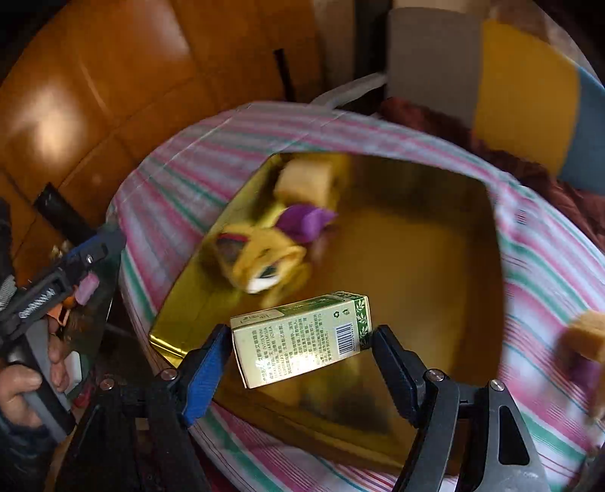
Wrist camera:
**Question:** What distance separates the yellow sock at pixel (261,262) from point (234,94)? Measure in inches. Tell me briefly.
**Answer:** Looks like 36.5 inches.

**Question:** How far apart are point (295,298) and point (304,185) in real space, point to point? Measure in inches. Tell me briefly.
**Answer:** Around 4.9 inches.

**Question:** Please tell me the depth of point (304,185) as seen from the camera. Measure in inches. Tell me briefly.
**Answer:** 9.9 inches, roughly.

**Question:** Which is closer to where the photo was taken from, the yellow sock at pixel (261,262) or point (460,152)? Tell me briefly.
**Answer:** The yellow sock at pixel (261,262) sits closer.

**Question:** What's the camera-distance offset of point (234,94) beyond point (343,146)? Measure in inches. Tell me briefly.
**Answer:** It's 16.0 inches deeper.

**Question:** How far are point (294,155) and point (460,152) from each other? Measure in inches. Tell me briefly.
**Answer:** That's roughly 11.2 inches.

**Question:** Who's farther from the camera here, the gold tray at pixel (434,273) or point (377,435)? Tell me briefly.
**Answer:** The gold tray at pixel (434,273) is further.

